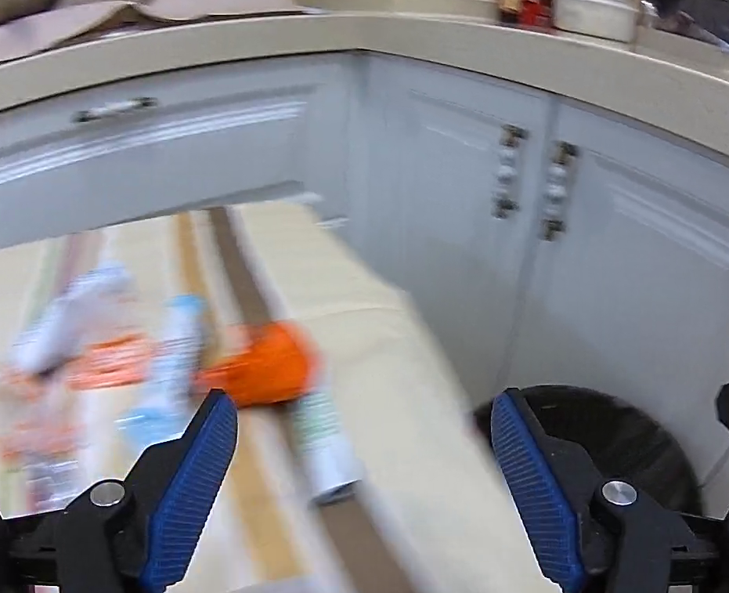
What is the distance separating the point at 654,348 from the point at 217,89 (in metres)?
0.68

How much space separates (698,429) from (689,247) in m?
0.20

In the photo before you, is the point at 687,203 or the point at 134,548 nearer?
the point at 134,548

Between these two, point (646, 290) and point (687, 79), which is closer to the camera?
point (687, 79)

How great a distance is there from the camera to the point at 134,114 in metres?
0.61

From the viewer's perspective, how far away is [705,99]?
30.5 centimetres

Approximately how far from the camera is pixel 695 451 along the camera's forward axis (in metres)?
0.43

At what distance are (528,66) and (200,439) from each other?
0.51 m

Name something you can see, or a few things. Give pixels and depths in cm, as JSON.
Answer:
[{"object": "bin", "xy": [622, 438], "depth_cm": 47.9}, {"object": "orange wrapper", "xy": [267, 370], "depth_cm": 23.9}, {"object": "white tube-shaped pack", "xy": [326, 445], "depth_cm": 22.0}]

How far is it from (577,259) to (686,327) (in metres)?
0.16

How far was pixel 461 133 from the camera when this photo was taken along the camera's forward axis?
2.050 feet

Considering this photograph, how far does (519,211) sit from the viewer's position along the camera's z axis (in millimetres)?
581

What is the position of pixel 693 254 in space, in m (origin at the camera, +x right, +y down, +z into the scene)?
(0.320, -0.037, 0.391)

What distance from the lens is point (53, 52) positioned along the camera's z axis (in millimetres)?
487

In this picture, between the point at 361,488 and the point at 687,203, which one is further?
the point at 687,203

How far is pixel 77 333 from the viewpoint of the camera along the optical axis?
0.26 meters

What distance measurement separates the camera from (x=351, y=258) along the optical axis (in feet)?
1.30

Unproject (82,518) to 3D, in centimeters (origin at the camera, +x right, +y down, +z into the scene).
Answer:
(-4.8, 3.8, 6.6)
